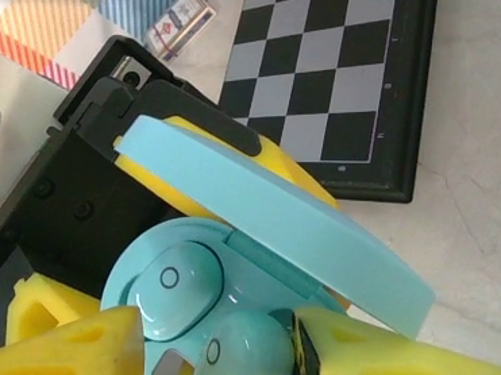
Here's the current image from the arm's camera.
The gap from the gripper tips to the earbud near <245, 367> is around 1.0 cm.
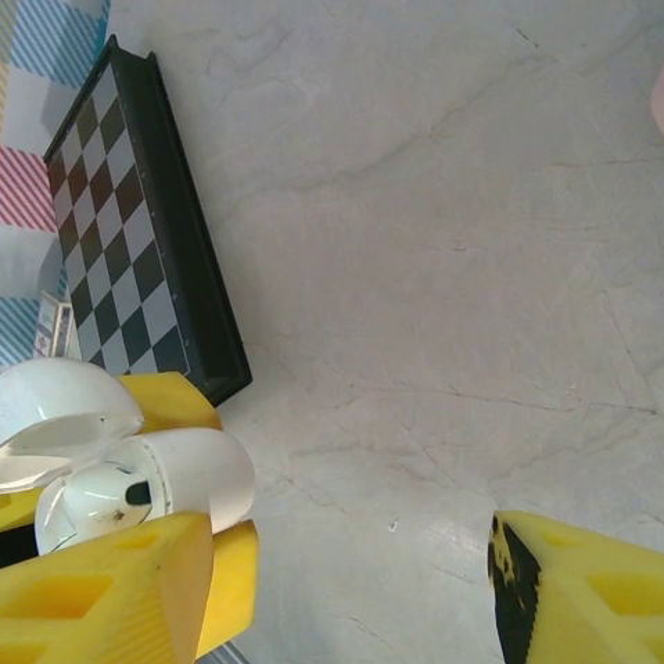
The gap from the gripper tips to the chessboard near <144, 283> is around 39.6 cm.
